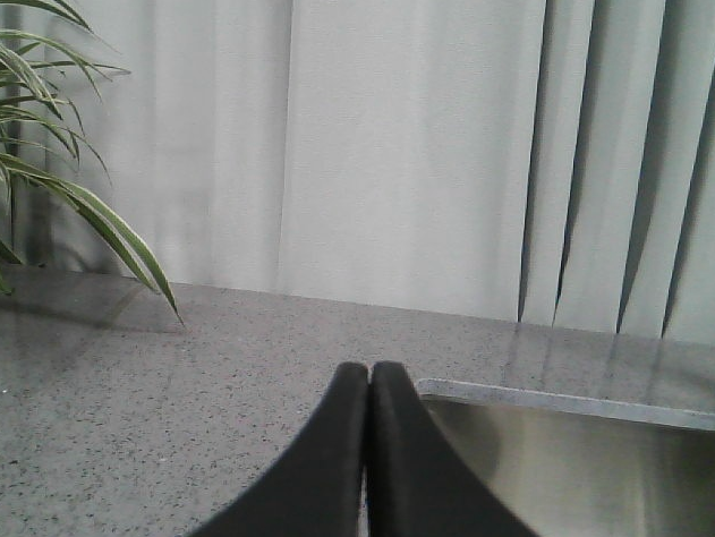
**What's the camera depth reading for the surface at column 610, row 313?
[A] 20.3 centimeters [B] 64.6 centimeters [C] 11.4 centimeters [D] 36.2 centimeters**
[B]

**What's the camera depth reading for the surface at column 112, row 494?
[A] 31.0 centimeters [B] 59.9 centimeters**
[A]

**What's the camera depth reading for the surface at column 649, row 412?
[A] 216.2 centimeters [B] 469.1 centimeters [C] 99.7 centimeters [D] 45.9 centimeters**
[D]

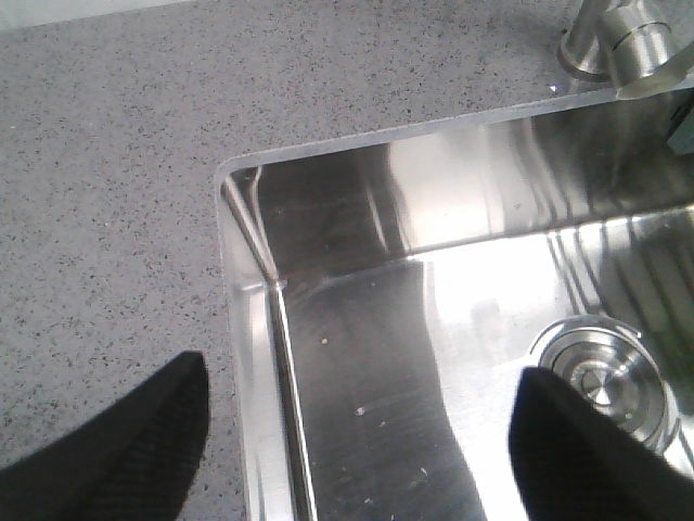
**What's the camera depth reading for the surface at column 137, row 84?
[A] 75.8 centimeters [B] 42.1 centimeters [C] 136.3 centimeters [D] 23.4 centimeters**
[B]

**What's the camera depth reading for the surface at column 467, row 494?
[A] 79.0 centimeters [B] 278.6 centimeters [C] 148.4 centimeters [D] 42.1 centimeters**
[D]

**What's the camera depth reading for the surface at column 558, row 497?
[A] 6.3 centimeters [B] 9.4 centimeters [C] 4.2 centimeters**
[B]

